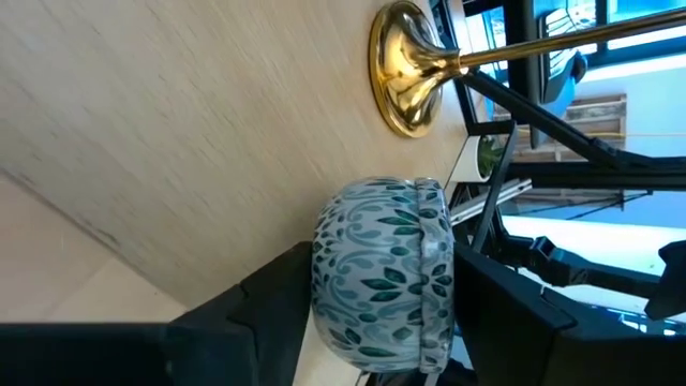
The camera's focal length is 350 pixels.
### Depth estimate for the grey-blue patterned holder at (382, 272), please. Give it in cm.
approximately 8.4 cm

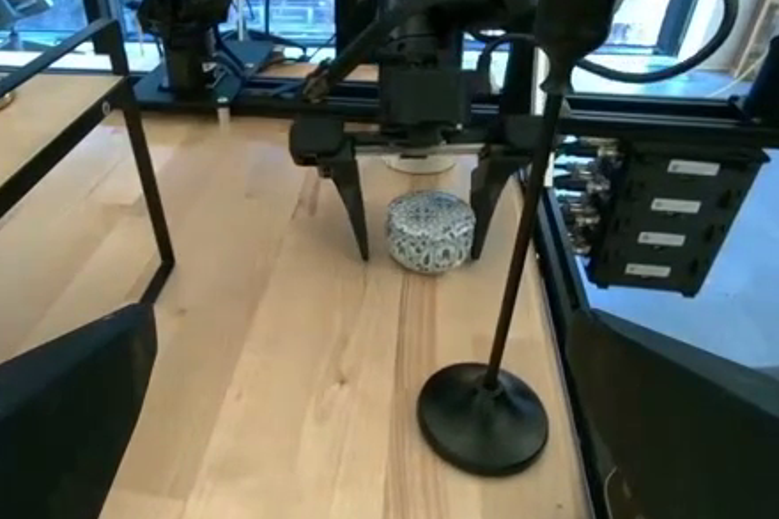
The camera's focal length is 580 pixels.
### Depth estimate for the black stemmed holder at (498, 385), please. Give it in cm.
approximately 30.0 cm

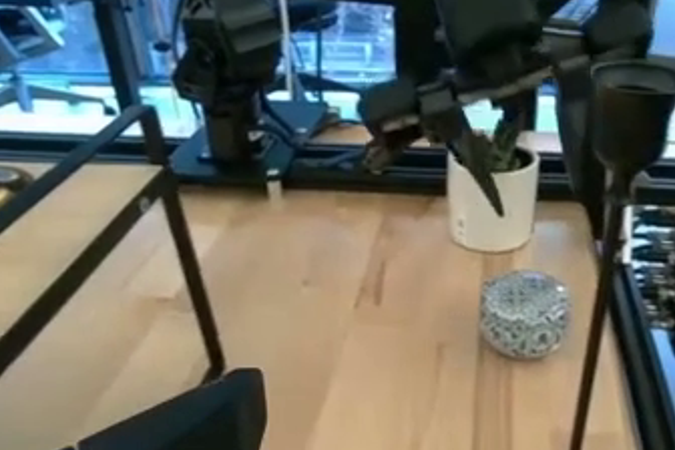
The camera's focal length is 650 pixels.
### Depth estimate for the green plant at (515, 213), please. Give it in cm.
approximately 54.7 cm

